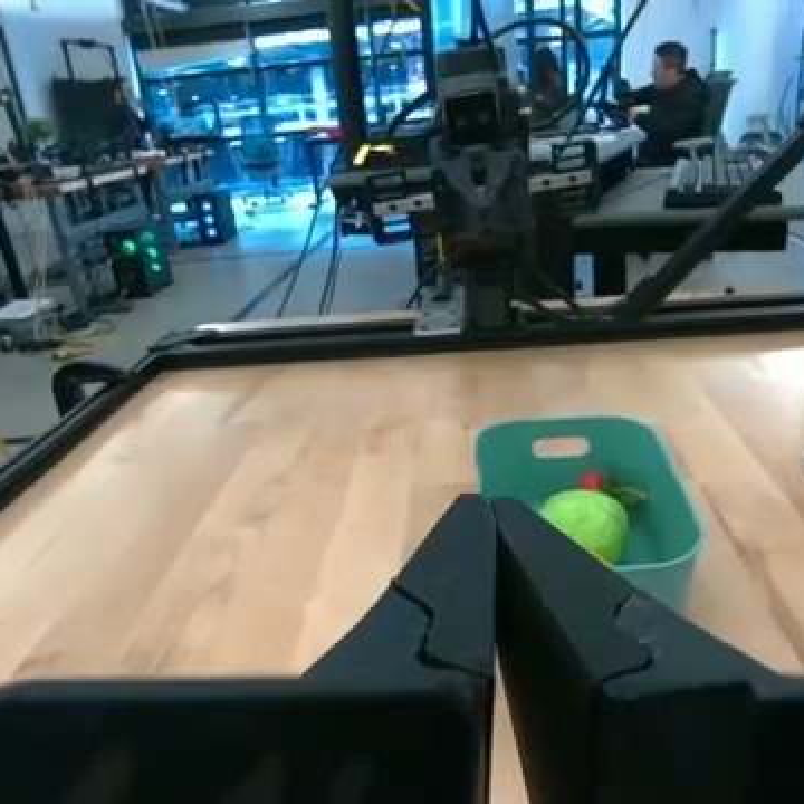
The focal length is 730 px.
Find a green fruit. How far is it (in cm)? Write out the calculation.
Position in the image: (581, 512)
Opposite edges: (554, 494), (624, 541)
Apparent size = √((624 − 554)² + (541 − 494)²) = 84 px
True size ≈ 4.4 cm
Depth = focal length × true size ÷ apparent size = 730 × 4.4 ÷ 84 = 38.2 cm
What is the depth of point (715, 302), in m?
0.789
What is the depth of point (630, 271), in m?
1.112
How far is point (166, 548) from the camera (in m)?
0.458
